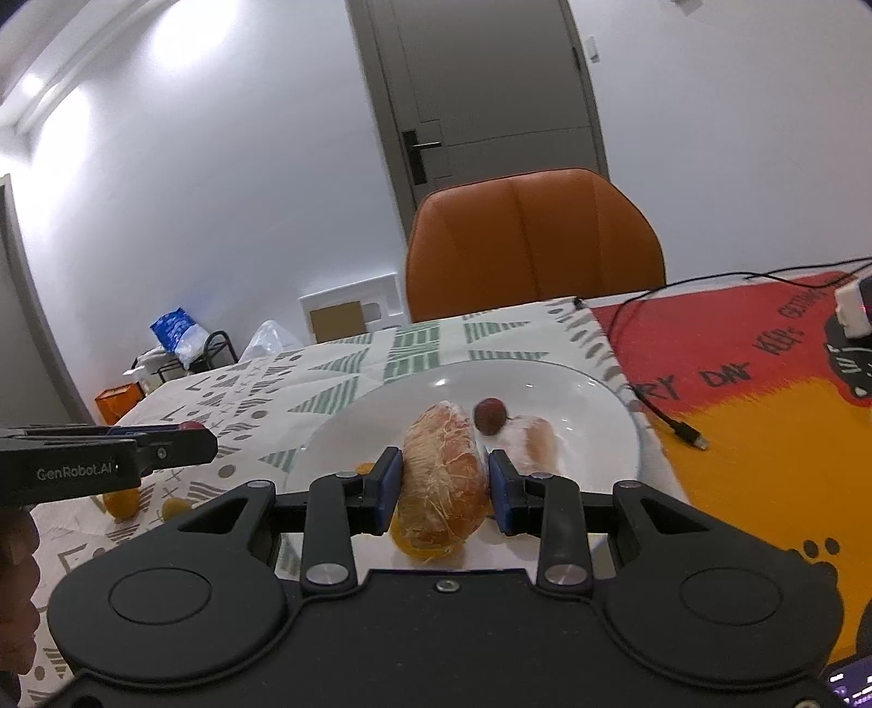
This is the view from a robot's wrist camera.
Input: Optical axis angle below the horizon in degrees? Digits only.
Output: 25
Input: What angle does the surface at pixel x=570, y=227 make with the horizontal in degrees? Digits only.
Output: 73
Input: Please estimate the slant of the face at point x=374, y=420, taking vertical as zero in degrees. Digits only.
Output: 49
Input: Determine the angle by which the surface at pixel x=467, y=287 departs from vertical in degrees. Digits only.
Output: 23
